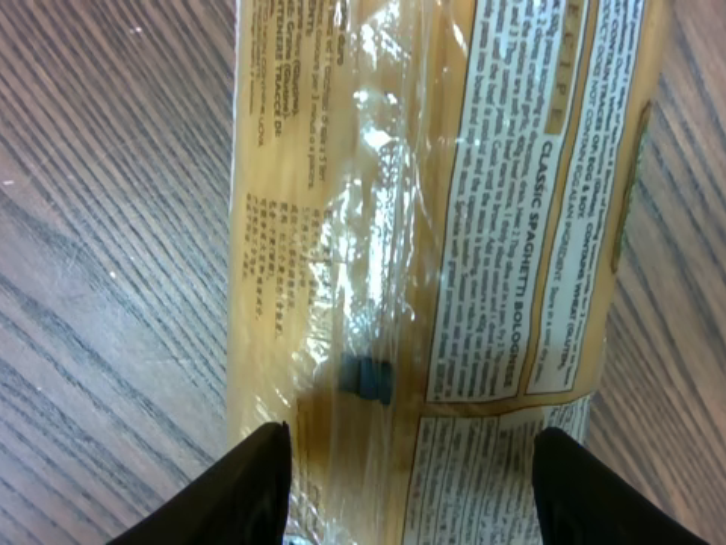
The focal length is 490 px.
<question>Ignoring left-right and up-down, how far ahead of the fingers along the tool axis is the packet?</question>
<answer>1.2 cm</answer>
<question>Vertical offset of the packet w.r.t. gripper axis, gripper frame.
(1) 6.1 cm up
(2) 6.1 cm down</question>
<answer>(1)</answer>
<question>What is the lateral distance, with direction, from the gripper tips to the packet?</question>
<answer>0.4 cm to the right</answer>
